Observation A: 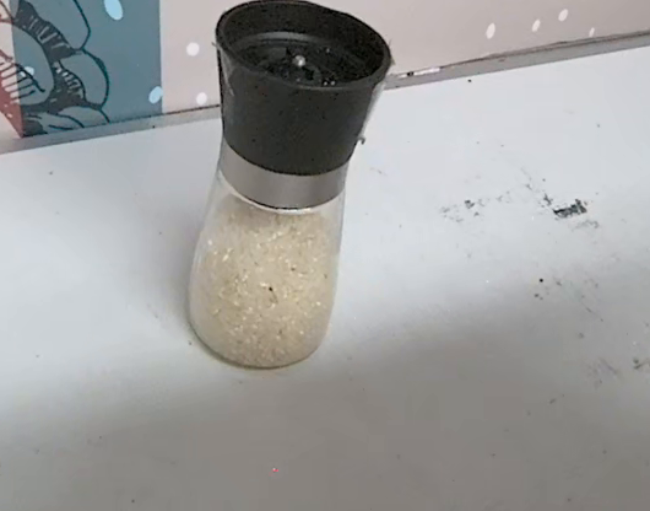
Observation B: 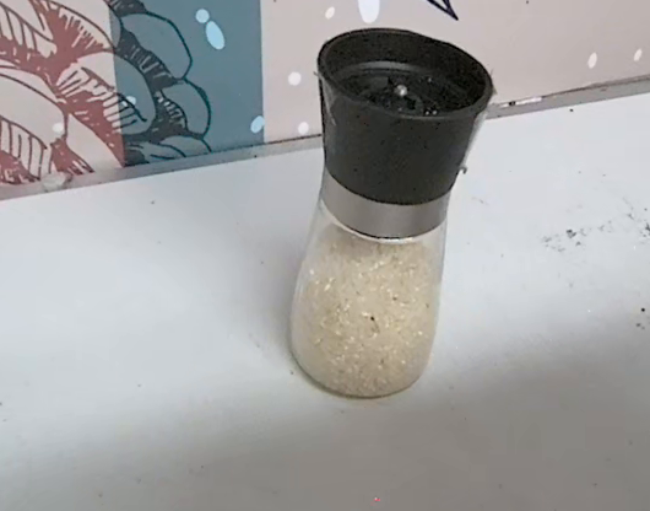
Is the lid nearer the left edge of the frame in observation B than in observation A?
no
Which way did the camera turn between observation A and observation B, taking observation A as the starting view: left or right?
left
